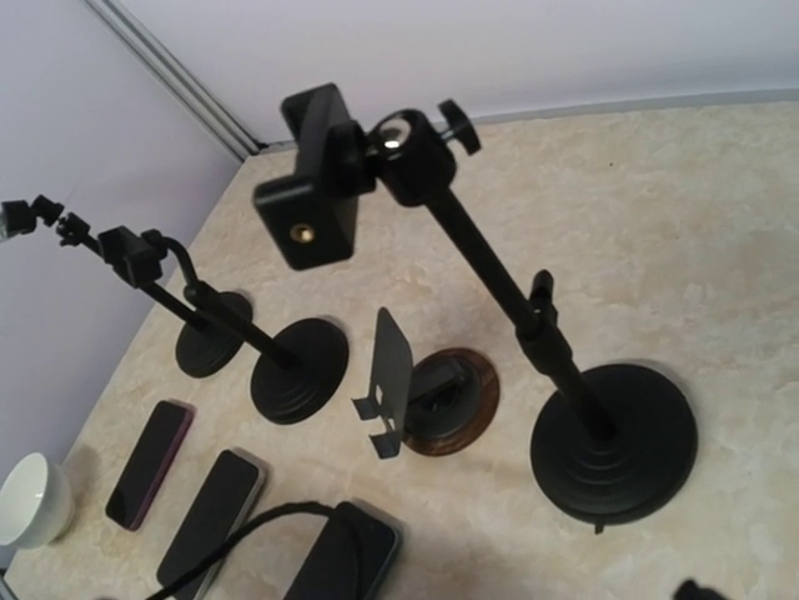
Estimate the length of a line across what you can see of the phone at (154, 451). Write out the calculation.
True size ≈ 14.7 cm
Endpoints: (118, 524), (178, 404)
Size in pixels = √((178 − 118)² + (524 − 404)²) = 134 px
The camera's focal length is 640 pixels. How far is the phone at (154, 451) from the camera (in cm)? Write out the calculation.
Depth = focal length × true size ÷ size in pixels = 640 × 14.7 ÷ 134 = 70.2 cm
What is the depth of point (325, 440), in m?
0.555
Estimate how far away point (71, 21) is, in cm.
79.2
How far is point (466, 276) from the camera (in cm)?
57.4
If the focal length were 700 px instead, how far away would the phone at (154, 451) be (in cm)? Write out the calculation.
Depth = focal length × true size ÷ size in pixels = 700 × 14.7 ÷ 134 = 76.8 cm
